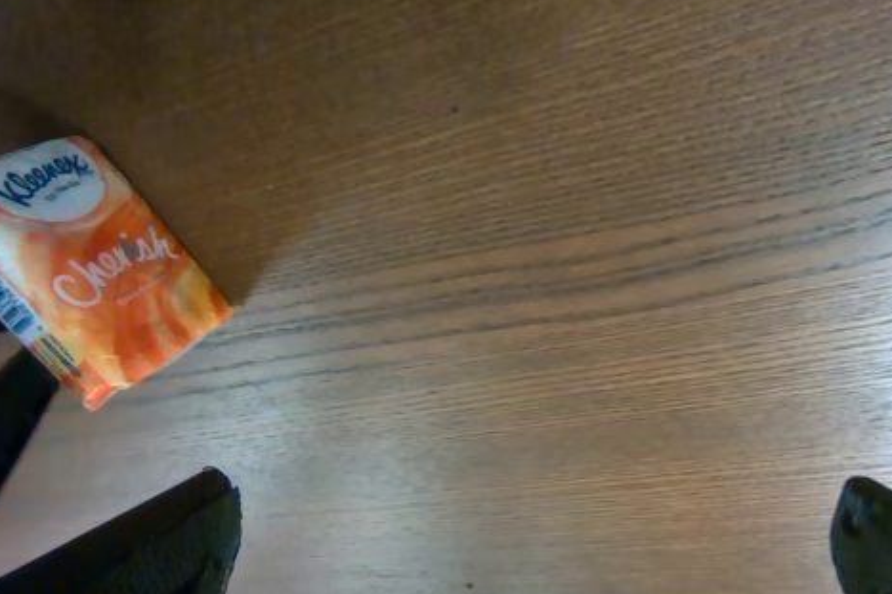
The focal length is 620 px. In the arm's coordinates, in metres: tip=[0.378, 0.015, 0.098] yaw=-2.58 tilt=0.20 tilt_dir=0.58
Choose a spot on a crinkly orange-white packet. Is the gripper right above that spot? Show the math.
Crinkly orange-white packet: at (56, 243)
Spot straight below the gripper: (604, 253)
Offset right in the picture ≈ -0.164 m
Offset up in the picture ≈ 0.003 m
Picture right, in the arm's axes = (cos(yaw), sin(yaw)) = (cos(-2.58), sin(-2.58)) = (-0.846, -0.533)
Picture up, in the arm's axes = (-sin(yaw), cos(yaw)) = (0.533, -0.846)
Move = offset right * picture right + offset up * picture up = -0.164 * (-0.846, -0.533) + 0.003 * (0.533, -0.846) = (0.140, 0.085) m
New position = tip + move = (0.378, 0.015) + (0.140, 0.085) = (0.518, 0.100) m
Distance to move = sqrt(0.140^2 + 0.085^2) = 0.164 m
Lined up (within 0.02 m)? 0.164 >= 0.02, so no
